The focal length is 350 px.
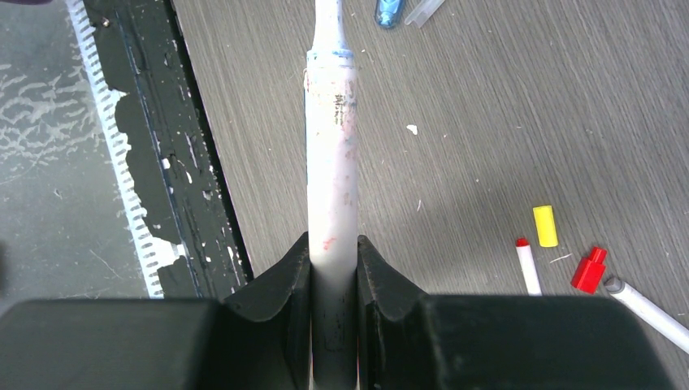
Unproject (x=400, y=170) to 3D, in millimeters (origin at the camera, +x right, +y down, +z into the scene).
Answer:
(51, -25, 302)

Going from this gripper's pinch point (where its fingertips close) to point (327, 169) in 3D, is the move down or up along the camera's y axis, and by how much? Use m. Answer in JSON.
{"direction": "up", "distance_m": 0.026}

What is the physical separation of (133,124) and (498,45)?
37.2 centimetres

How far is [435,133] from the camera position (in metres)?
0.292

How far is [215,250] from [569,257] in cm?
31.9

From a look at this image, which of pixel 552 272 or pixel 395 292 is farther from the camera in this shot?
pixel 552 272

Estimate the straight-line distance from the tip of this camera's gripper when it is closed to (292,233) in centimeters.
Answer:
19.2

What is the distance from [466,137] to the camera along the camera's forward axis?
0.284 meters

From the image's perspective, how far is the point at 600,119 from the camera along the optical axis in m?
0.255

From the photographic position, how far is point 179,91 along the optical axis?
1.211 feet

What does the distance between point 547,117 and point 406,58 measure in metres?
0.120

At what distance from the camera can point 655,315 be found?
241mm

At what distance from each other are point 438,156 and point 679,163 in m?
0.163

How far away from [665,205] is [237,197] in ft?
1.146

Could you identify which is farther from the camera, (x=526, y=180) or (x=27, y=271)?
(x=27, y=271)

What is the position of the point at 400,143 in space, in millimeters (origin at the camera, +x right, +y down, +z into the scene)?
(51, -48, 301)

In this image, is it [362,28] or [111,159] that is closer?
[362,28]

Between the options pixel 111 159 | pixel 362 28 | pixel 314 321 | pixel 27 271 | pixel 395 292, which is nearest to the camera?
pixel 395 292

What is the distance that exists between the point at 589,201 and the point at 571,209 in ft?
0.042

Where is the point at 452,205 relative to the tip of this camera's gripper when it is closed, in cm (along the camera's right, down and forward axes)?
(9.6, -1.3, 14.0)

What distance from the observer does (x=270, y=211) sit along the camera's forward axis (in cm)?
34.2

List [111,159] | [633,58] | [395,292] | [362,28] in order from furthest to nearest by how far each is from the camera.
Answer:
[111,159] → [362,28] → [633,58] → [395,292]

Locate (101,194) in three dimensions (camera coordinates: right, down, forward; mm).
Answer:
(-278, -6, 405)

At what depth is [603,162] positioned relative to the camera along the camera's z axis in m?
0.256

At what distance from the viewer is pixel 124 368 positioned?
1.19 inches

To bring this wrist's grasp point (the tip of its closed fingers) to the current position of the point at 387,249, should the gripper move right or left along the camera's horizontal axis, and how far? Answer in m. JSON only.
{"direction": "right", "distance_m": 0.044}

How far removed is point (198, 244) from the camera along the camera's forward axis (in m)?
0.369
